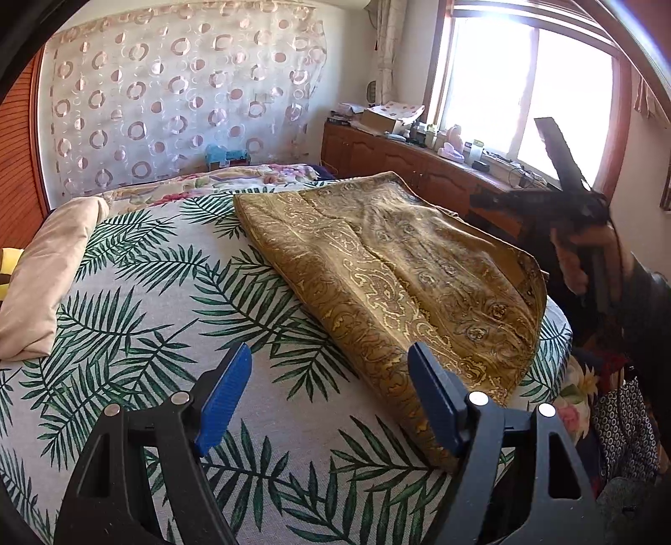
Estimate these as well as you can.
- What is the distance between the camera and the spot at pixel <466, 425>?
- Looks like 6.1 cm.
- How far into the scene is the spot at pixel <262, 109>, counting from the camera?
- About 162.3 cm.
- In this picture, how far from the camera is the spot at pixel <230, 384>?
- 8.6 cm, roughly.
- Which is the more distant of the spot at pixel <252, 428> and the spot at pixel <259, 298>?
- That's the spot at pixel <259, 298>.
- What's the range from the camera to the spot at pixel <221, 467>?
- 10.5 cm.
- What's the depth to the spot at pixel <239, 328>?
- It's about 18.2 cm away.
